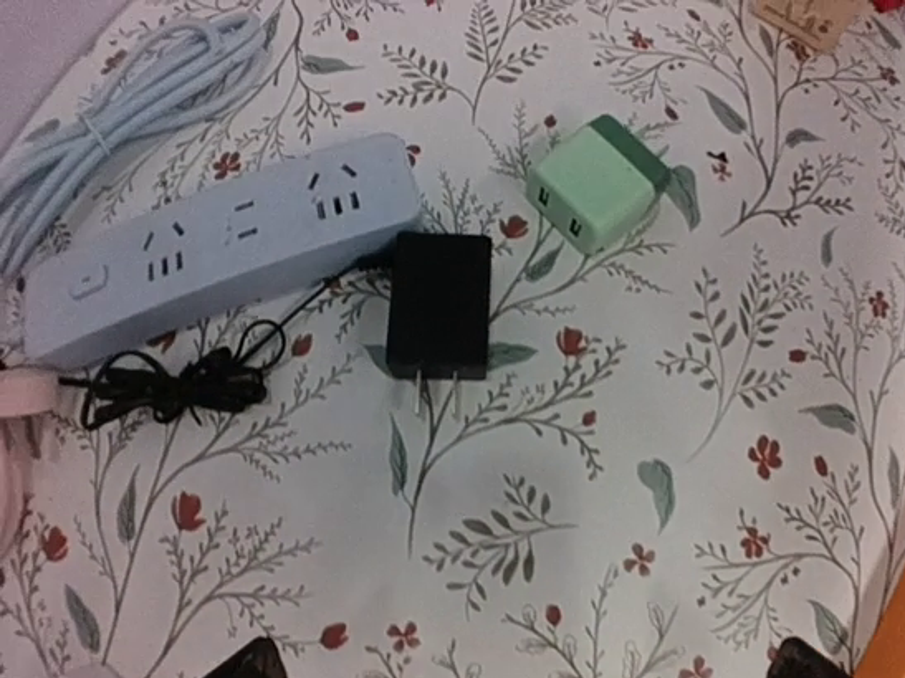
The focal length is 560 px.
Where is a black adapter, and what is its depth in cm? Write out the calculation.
Location: (439, 280)
Endpoints: (435, 378), (441, 234)
Apparent size = sqrt((441 - 435)^2 + (378 - 234)^2) = 144 px
Physical size ≈ 5.1 cm
Distance = focal length * physical size / apparent size = 560 * 5.1 / 144 = 19.8 cm
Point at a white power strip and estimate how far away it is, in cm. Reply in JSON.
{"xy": [282, 227], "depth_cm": 18.4}
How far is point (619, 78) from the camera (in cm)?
24.7
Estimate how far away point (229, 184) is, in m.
0.186
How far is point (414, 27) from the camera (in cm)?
24.1
